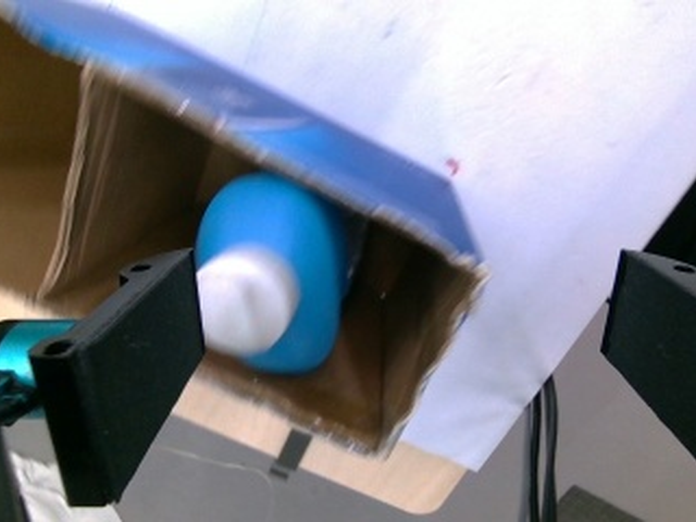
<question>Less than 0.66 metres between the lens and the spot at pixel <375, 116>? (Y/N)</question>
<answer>Y.</answer>
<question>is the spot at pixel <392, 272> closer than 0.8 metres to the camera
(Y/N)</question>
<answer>Y.</answer>
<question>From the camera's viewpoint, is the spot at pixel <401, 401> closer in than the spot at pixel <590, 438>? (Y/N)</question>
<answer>Y.</answer>
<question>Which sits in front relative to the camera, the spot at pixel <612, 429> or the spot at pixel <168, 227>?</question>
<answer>spot at pixel <168, 227></answer>
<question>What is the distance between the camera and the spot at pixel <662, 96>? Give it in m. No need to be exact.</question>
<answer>0.29</answer>
